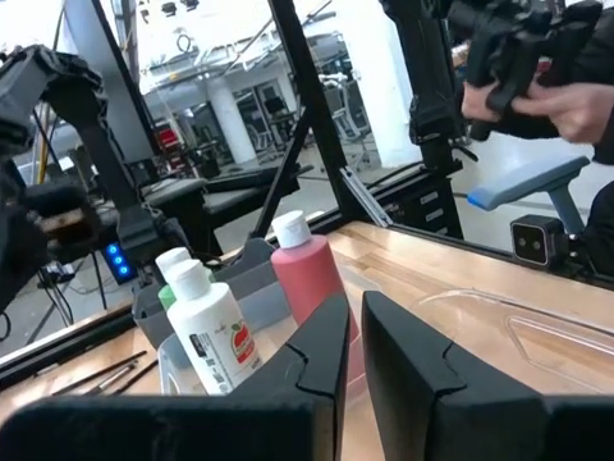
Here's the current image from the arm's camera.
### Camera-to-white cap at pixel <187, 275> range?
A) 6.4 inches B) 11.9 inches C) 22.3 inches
B)

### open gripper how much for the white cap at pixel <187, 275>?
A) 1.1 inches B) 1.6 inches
A)

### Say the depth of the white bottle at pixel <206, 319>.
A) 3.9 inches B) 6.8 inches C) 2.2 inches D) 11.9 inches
D)

